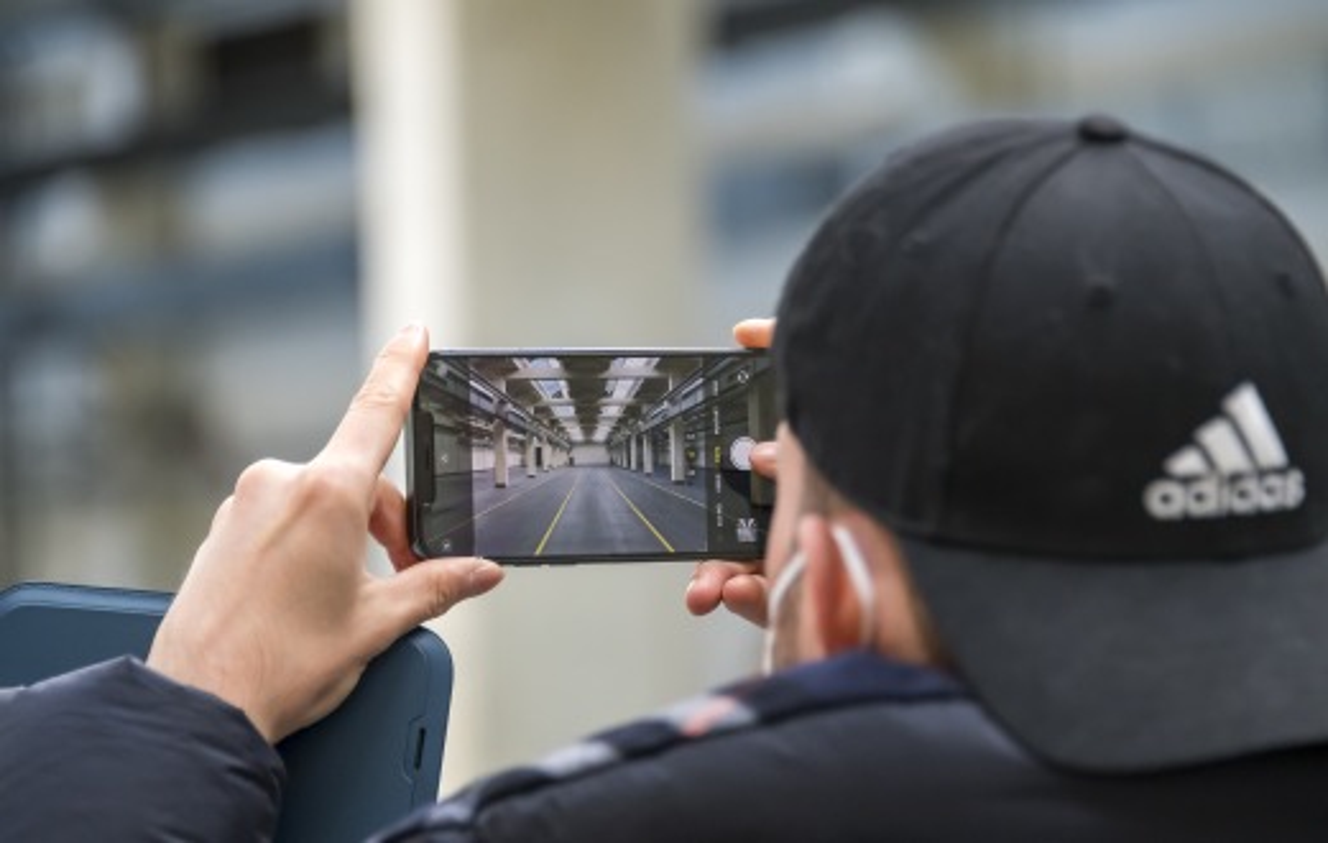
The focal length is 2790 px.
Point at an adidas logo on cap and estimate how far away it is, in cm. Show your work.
Location: (1229, 468)
Opposite edges: (1150, 512), (1280, 438)
Size in pixels = √((1280 - 1150)² + (512 - 438)²) = 150 px
Real size ≈ 5.2 cm
Depth = focal length · real size / size in pixels = 2790 · 5.2 / 150 = 96.7 cm
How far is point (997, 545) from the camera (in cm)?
96.1
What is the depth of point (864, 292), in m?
0.981
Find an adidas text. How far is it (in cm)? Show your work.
Location: (1224, 496)
Opposite edges: (1145, 501), (1303, 489)
Size in pixels = √((1303 - 1145)² + (501 - 489)²) = 158 px
Real size ≈ 5.5 cm
Depth = focal length · real size / size in pixels = 2790 · 5.5 / 158 = 97.1 cm
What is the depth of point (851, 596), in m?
0.991
